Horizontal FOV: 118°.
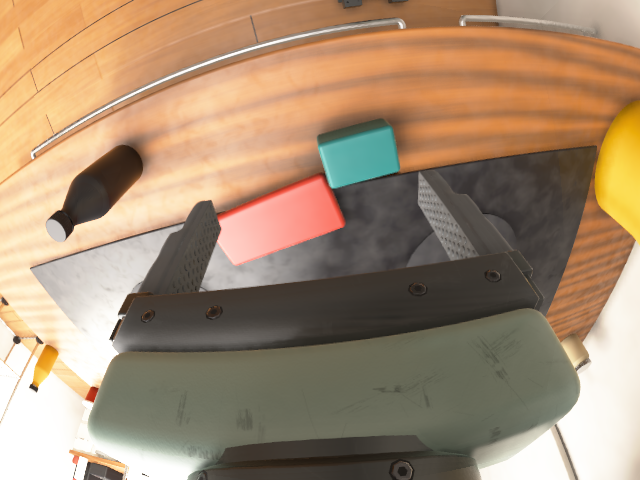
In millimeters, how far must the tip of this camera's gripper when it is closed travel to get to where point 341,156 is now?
257

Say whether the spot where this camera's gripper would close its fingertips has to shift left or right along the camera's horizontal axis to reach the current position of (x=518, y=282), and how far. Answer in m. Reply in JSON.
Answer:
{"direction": "right", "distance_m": 0.052}

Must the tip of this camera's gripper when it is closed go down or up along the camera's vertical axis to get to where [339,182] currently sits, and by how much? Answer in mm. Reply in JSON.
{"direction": "up", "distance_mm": 58}

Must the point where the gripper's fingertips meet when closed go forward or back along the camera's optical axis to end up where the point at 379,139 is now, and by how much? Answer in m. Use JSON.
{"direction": "forward", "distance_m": 0.227}

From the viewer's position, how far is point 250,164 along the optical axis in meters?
0.454

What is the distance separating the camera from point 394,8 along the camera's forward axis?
100.4 cm

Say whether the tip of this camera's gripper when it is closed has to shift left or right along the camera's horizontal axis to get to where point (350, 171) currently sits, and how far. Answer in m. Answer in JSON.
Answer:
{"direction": "right", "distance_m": 0.044}

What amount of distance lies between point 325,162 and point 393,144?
3.74 inches

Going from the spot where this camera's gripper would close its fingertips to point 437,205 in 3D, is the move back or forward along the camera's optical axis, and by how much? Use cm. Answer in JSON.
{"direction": "back", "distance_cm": 3.1}

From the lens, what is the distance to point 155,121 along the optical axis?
1.311 ft

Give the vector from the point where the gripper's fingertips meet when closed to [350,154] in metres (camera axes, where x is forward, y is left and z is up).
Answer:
(0.237, -0.043, 0.092)

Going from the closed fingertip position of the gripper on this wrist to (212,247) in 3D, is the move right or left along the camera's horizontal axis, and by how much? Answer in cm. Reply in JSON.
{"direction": "left", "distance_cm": 5.3}

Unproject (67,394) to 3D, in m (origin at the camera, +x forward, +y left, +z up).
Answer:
(2.738, 3.296, -2.017)

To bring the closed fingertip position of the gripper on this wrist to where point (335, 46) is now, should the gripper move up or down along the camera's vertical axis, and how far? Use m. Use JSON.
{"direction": "up", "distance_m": 0.238}

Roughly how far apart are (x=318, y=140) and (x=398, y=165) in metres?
0.116

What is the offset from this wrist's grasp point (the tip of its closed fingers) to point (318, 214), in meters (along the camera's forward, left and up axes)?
(0.314, 0.000, 0.018)

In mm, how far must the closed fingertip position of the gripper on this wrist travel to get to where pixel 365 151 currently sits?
262

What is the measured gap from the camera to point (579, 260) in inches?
24.74

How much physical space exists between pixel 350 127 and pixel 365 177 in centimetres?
7.5

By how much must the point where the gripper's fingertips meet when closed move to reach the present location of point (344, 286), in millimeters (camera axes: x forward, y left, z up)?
(-87, -8, -33)
